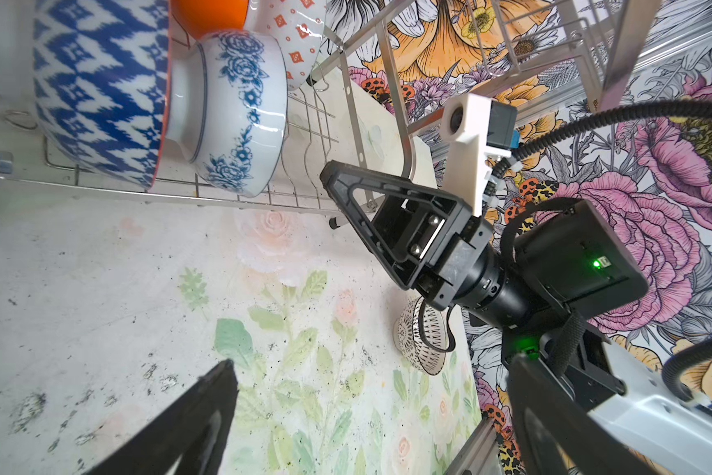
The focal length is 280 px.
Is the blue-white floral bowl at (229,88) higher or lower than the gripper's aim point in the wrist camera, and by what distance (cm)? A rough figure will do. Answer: 8 centimetres up.
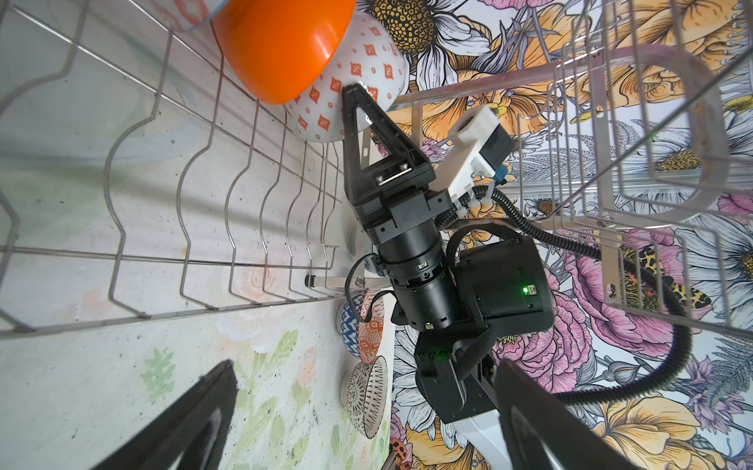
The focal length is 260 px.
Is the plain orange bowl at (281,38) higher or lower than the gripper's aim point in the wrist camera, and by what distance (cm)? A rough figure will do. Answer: 11 centimetres up.
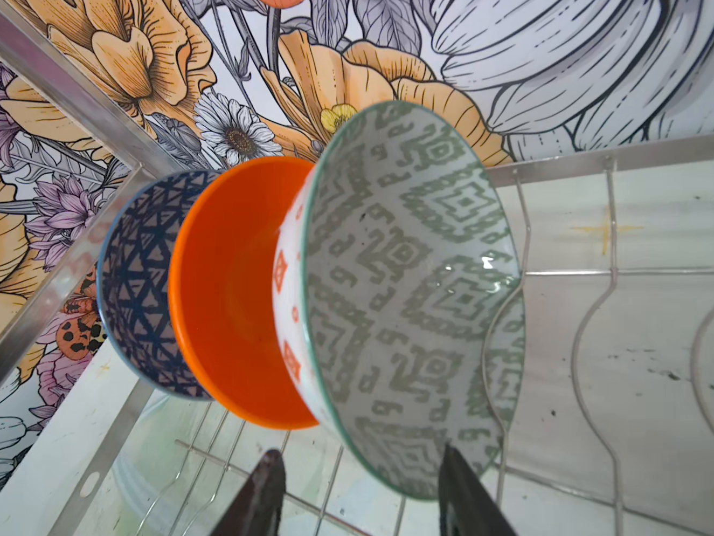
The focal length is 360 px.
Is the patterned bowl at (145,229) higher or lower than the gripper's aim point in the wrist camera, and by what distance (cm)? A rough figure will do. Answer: 2 centimetres up.
